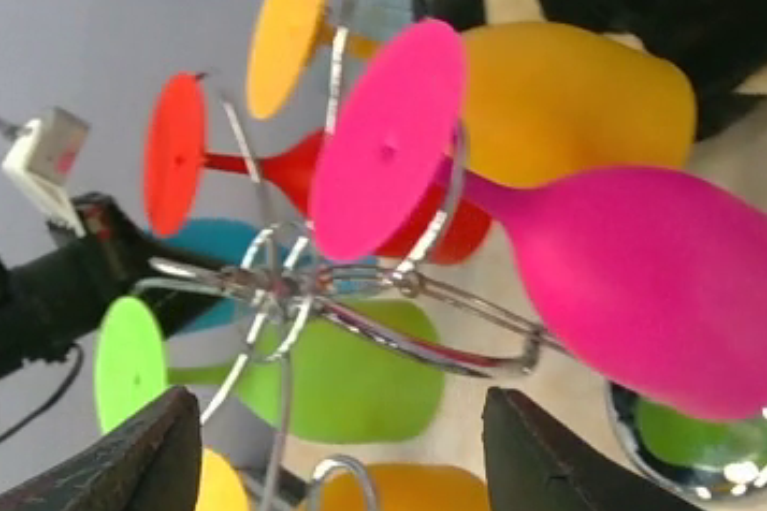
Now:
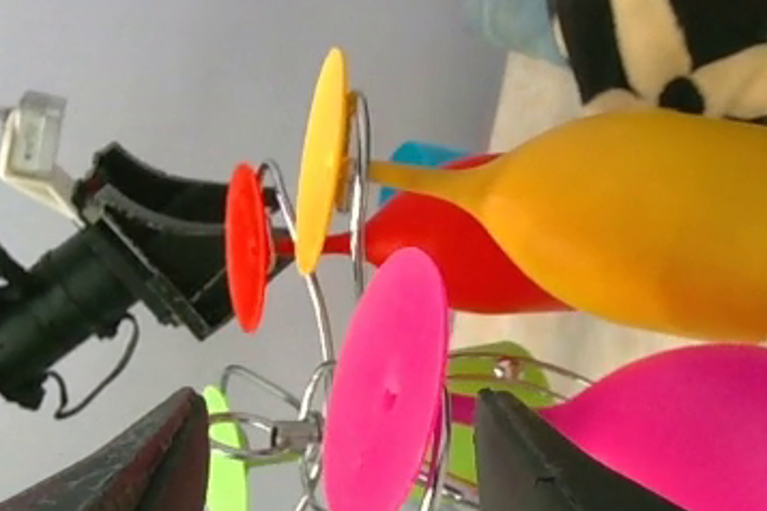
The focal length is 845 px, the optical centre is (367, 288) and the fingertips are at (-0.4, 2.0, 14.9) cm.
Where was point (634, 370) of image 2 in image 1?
[582, 177]
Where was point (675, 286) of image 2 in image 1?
[587, 150]
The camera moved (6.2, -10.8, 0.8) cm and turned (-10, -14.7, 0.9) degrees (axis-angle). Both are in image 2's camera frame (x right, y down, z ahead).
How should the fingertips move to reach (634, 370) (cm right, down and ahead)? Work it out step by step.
Same point in image 1: (582, 177)
Lens distortion: small
With the camera's turn undone = (582, 177) rotated by (10, 14.7, -0.9) degrees = (848, -6)
Shift in y = -6 − 370 = -376 px
Pixels from centre = -6 − 288 = -294 px
Depth = (focal length × move down − pixels from centre × move ahead) ÷ shift = (845 × (-10.8) − (-294) × 0.8) ÷ (-376) = (-9126 − (-235.2)) ÷ (-376) = -8890.8 ÷ (-376) = 23.6 cm
Right of the camera = (x − centre x) × depth ÷ focal length = (634 − 367) × 23.6 ÷ 845 = 7.5 cm
Down from the camera = (y − centre y) × depth ÷ focal length = (370 − 288) × 23.6 ÷ 845 = 2.3 cm
From the fingertips = (right, down, depth) − fingertips = (7.5, 2.3, 23.6) − (-0.4, 2.0, 14.9) = (7.9, 0.3, 8.7) cm
Would the fingertips close on that exact spot? no
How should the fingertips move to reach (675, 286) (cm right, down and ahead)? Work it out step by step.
Same point in image 1: (587, 150)
Lens distortion: small
With the camera's turn undone = (587, 150) rotated by (10, 14.7, -0.9) degrees = (856, -40)
Shift in y = -40 − 286 = -326 px
Pixels from centre = -40 − 288 = -328 px
Depth = (focal length × move down − pixels from centre × move ahead) ÷ shift = (845 × (-10.8) − (-328) × 0.8) ÷ (-326) = (-9126 − (-262.4)) ÷ (-326) = -8863.6 ÷ (-326) = 27.2 cm
Right of the camera = (x − centre x) × depth ÷ focal length = (675 − 367) × 27.2 ÷ 845 = 9.9 cm
Down from the camera = (y − centre y) × depth ÷ focal length = (286 − 288) × 27.2 ÷ 845 = -0.1 cm
From the fingertips = (right, down, depth) − fingertips = (9.9, -0.1, 27.2) − (-0.4, 2.0, 14.9) = (10.3, -2.1, 12.3) cm
Would the fingertips close on that exact spot? no
